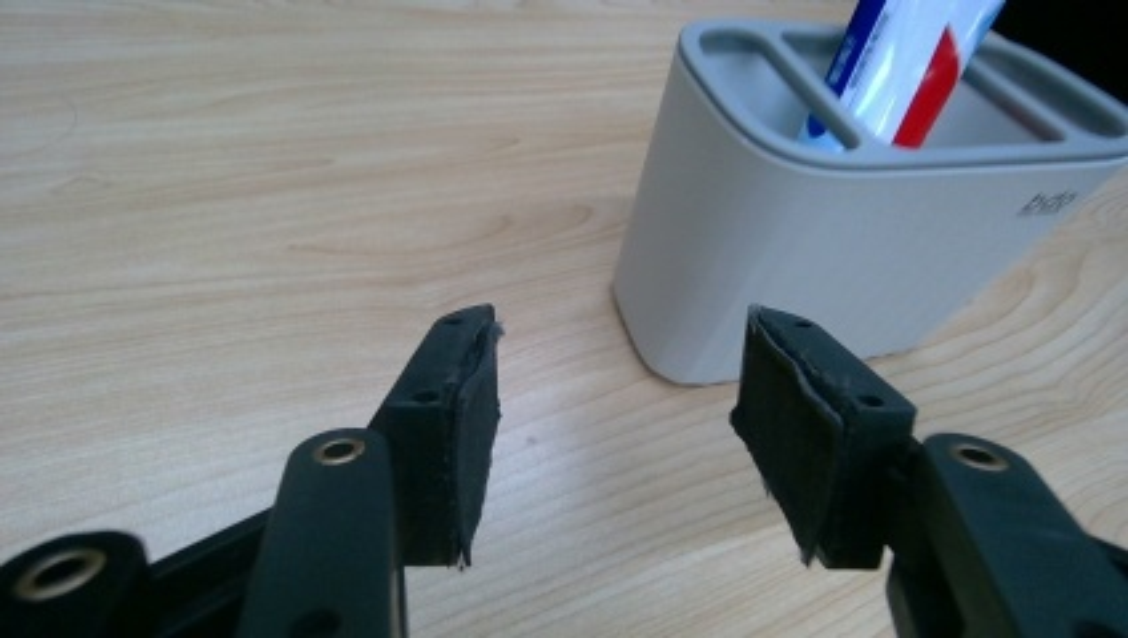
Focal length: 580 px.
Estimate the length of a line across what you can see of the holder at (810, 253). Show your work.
Actual size ≈ 14.2 cm
Opposite edges: (637, 195), (1054, 224)
Size in pixels = √((1054 − 637)² + (224 − 195)²) = 418 px
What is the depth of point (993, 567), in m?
0.05
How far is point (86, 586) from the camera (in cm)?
5.2
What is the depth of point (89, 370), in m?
0.20
